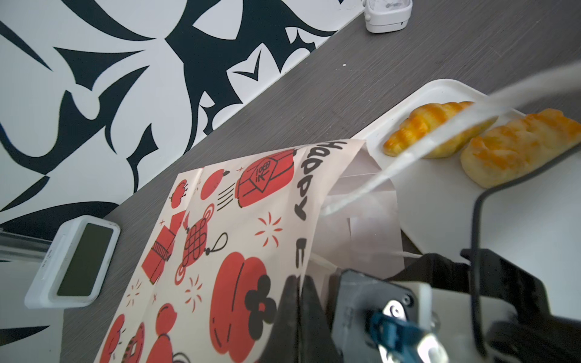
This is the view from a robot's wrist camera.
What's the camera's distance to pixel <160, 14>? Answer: 13.8 in
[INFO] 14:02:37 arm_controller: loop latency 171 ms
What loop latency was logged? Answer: The logged loop latency was 171 ms.
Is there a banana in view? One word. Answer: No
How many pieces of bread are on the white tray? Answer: There are two pieces of bread on the white tray.
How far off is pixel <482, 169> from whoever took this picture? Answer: 9.3 in
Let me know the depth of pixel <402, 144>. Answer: 11.3 in
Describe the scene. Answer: A pale paper bag with red festive drawings sits on a dark grey surface, next to a white tray holding bread. A white device with a grey screen is on the left, and a black-and-white patterned surface fills the upper left. Parts of the gripper and some cables are visible at the lower right.
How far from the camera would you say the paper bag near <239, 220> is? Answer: 5.6 in
